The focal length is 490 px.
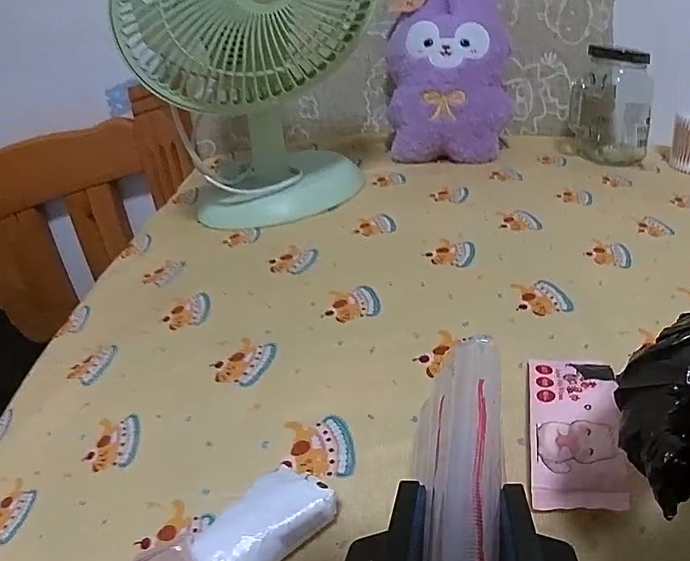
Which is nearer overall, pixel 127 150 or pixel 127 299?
pixel 127 299

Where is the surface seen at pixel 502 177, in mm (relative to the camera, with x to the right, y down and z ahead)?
(153, -107, 474)

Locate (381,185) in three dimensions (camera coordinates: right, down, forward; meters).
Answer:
(0.034, -0.096, 0.493)

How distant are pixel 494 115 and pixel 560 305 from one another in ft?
0.989

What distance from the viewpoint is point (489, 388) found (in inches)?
4.99

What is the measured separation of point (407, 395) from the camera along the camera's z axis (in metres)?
0.234

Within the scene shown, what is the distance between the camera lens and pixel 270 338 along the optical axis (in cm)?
29.3

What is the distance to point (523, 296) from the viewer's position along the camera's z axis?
291 millimetres

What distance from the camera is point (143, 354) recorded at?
301 mm

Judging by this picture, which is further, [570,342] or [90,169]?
[90,169]

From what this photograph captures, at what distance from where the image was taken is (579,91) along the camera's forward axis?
497 mm

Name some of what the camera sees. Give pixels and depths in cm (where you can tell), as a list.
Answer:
- clear bag roll (460,441)
- white packet (257,530): 16.3 cm
- pink tissue pack (574,432): 18.2 cm
- tabletop (290,321): 30.5 cm

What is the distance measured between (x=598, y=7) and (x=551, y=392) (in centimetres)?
56.0

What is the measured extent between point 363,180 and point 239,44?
0.215 m

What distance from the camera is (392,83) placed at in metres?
0.596

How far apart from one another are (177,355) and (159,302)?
0.246ft

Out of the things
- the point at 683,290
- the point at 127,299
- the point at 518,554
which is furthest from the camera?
the point at 127,299

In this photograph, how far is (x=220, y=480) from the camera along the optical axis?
0.206 meters
